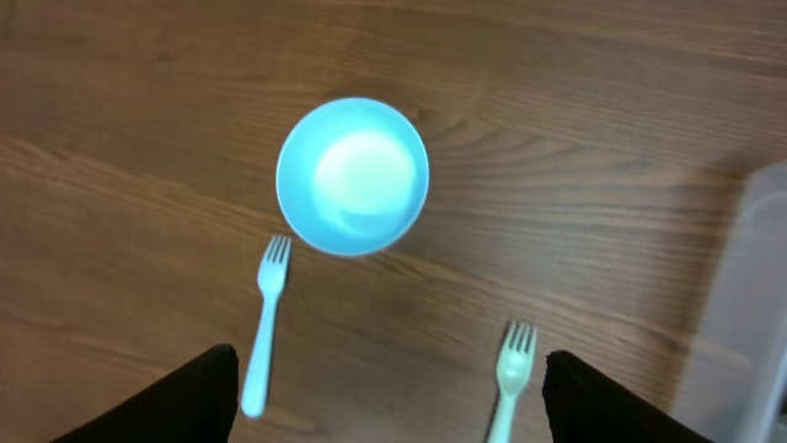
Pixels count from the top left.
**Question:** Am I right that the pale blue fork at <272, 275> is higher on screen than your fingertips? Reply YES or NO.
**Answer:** YES

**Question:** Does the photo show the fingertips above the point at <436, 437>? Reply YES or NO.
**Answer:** YES

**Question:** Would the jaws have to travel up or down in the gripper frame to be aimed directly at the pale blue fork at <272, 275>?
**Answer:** down

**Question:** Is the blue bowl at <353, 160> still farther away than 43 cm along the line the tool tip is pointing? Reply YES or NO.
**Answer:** NO

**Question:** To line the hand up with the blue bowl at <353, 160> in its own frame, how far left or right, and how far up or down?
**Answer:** left 3.6 cm and down 3.3 cm

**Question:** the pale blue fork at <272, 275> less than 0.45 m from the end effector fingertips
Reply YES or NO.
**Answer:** YES

